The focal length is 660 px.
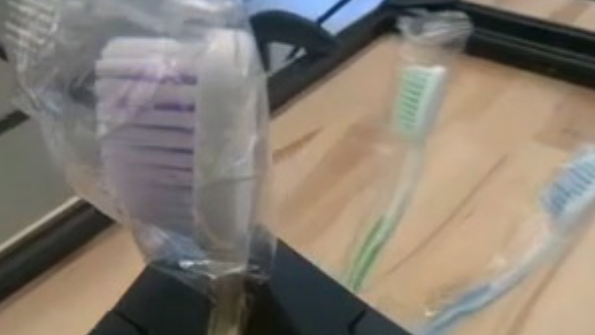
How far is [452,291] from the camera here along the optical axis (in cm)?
42.6

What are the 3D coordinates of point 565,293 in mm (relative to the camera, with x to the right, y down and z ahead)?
(155, 74, 431)

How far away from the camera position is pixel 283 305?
7.8 cm

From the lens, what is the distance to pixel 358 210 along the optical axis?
48.2cm

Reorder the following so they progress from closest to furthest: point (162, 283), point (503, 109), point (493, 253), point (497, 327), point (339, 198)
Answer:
point (162, 283)
point (497, 327)
point (493, 253)
point (339, 198)
point (503, 109)

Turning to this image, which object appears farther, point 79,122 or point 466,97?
point 466,97

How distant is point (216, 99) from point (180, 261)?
2.2cm

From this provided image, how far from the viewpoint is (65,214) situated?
0.434 metres

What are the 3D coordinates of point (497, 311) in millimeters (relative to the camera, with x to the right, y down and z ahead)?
(112, 83, 416)

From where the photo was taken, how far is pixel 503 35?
67.0 centimetres

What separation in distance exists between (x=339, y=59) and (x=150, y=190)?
571 mm

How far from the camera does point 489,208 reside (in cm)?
48.9

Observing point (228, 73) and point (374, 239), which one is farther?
point (374, 239)

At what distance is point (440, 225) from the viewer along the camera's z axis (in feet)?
1.551

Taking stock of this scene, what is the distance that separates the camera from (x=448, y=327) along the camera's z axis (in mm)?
399

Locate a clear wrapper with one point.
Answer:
(158, 107)

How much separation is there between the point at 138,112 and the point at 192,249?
0.020 metres

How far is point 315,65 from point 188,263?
0.543 meters
